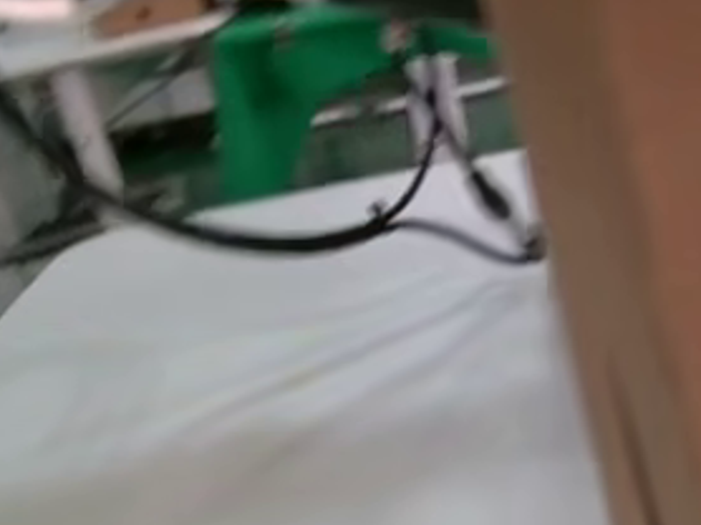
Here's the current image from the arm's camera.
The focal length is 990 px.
**From this vantage point, how far off is the spot at <409, 51>? Use metres. Digits only.**
0.484

**In this picture, how far from the camera is the spot at <356, 31>? Use metres. Digits only.**
1.610

**Work out how far the spot at <387, 422> is from the spot at <689, 74>. Use metres. Digits only.**
0.301

**farther from camera: the spot at <387, 422> than the spot at <689, 74>?**
yep

**Is the camera closer to the spot at <692, 283> than to the spot at <402, 359>?**
yep

**Say the depth of the spot at <382, 261>. Use metres. Digits only.**
0.684

